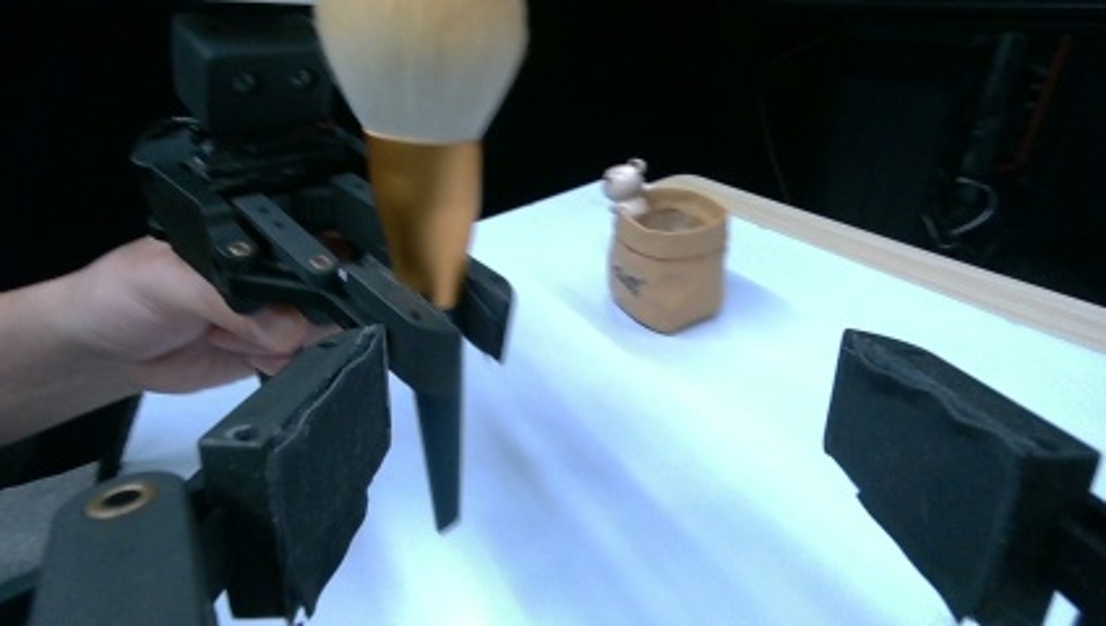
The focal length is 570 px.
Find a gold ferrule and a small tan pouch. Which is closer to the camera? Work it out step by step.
Gold ferrule: pixel (423, 176), depth ~ 14.2 cm
Small tan pouch: pixel (666, 280), depth ~ 36.6 cm
Depths: 14.2 < 36.6
Answer: gold ferrule
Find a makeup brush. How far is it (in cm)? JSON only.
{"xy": [423, 56], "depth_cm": 11.0}
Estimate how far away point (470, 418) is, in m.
0.34
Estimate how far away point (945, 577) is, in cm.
6.7
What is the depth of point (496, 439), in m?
0.32
